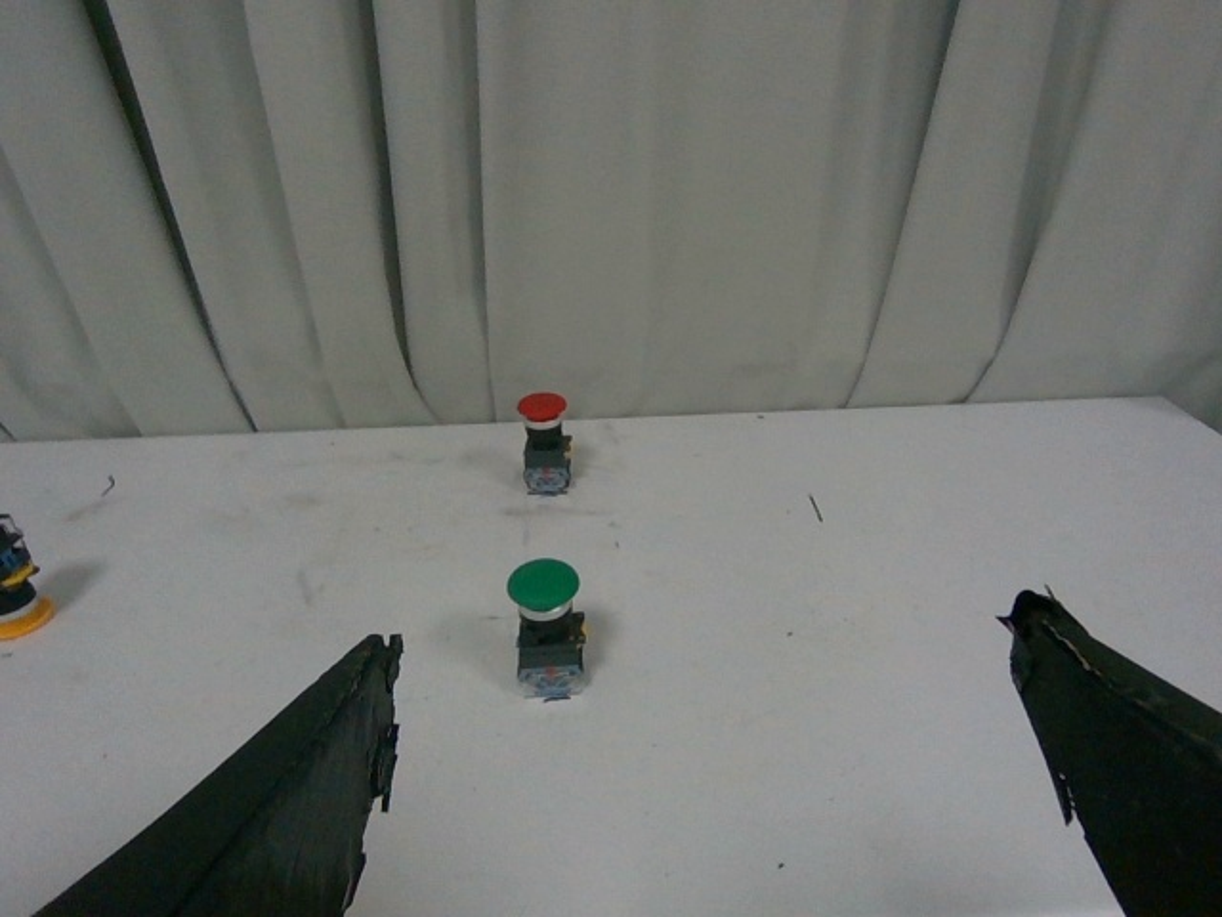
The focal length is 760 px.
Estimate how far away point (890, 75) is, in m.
0.55
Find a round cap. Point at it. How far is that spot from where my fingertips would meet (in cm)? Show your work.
Where the fingertips would meet: pixel (672, 638), depth ≈ 10.0 cm
Round cap: pixel (545, 583), depth ≈ 40.1 cm
Ahead = object depth - fingertip depth = 40.1 - 10.0 = 30.1 cm
Right of the fingertips ≈ -4.3 cm
Down from the fingertips ≈ 3.9 cm
Straight-line distance = sqrt(ahead^2 + right^2 + down^2) = sqrt(30.1^2 + (-4.3)^2 + 3.9^2) = 30.7 cm
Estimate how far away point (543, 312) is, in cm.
63.8
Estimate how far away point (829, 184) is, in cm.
59.0
